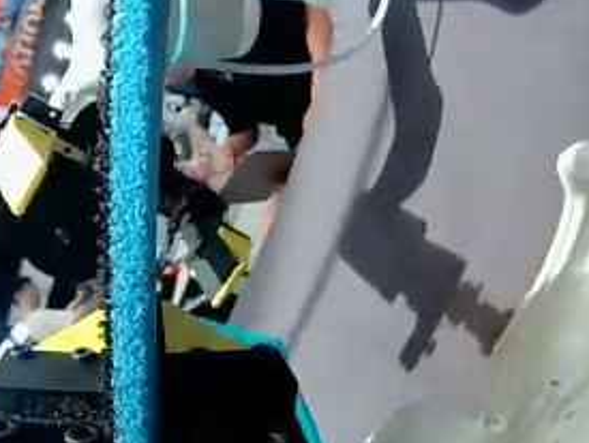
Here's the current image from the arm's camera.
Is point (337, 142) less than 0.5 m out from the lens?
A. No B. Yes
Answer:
A.
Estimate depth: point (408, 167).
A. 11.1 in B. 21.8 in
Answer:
B.
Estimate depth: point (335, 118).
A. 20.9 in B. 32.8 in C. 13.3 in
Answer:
B.
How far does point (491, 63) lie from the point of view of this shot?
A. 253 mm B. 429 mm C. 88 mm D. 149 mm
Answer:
B.
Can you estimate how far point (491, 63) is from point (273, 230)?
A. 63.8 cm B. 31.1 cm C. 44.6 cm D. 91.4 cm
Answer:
A.
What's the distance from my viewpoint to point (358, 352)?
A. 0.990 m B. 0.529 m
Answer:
B.
